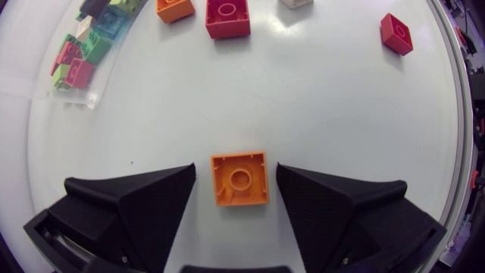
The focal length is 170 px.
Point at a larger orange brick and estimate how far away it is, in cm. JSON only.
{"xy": [239, 175], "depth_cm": 10.2}
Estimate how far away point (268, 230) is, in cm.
11.0
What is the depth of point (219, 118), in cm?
12.2
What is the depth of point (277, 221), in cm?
11.0
